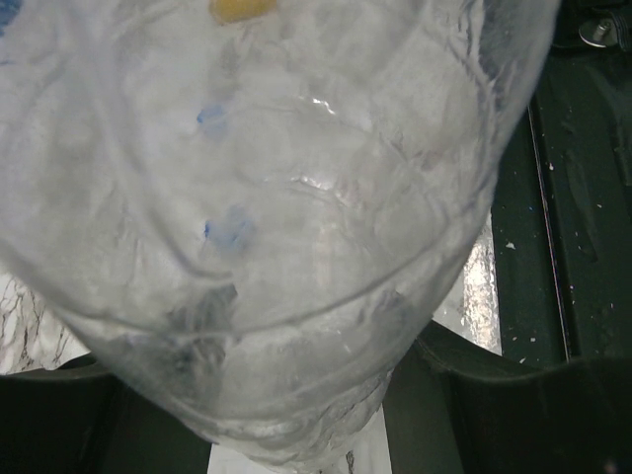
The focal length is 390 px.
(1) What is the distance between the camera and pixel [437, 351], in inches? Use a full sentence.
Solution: The z-distance from the camera to pixel [437, 351] is 3.2 inches.
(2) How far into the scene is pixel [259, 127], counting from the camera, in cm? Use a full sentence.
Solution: Pixel [259, 127] appears at a camera distance of 24.6 centimeters.
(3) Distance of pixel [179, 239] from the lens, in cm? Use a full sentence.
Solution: The depth of pixel [179, 239] is 22.5 centimeters.
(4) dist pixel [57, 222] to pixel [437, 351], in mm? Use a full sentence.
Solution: Pixel [437, 351] lies at a distance from pixel [57, 222] of about 251 millimeters.
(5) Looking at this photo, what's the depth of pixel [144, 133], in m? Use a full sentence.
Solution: Pixel [144, 133] has a depth from the camera of 0.252 meters.
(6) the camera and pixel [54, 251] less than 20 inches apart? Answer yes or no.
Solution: Yes.
